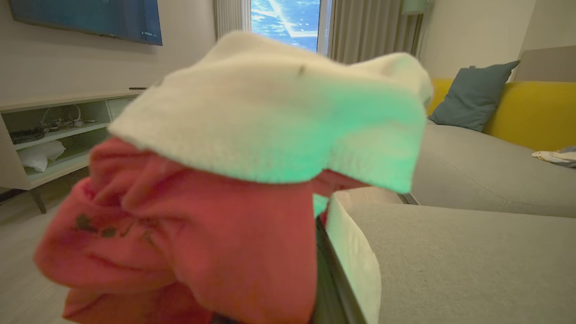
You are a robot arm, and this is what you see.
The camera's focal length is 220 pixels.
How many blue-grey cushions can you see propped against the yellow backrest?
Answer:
One cushion.
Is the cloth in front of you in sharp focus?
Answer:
No, the cloth close to you looks soft and blurry.
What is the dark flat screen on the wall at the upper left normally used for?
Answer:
It is normally used for watching shows, films or other video.
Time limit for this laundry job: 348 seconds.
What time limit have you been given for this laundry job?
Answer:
The time limit for this job is 348 seconds.
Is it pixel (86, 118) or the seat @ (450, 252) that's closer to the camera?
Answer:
The seat @ (450, 252)
